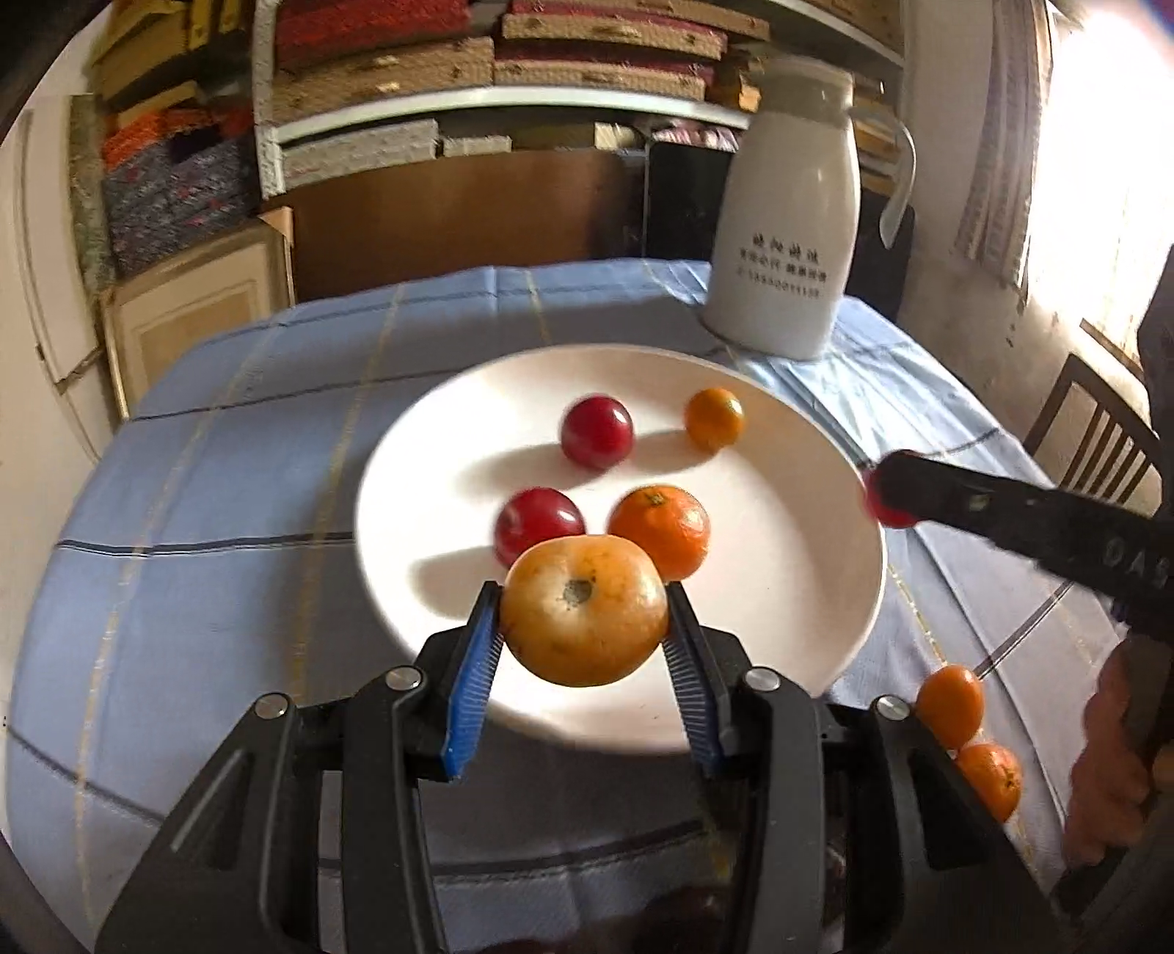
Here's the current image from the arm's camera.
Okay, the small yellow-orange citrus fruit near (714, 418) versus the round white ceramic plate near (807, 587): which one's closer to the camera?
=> round white ceramic plate
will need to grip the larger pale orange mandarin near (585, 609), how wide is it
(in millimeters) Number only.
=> 40
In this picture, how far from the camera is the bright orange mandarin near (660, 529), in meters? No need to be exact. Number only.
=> 0.17
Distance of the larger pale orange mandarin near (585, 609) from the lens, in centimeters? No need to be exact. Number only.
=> 10
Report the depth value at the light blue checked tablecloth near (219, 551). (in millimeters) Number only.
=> 201
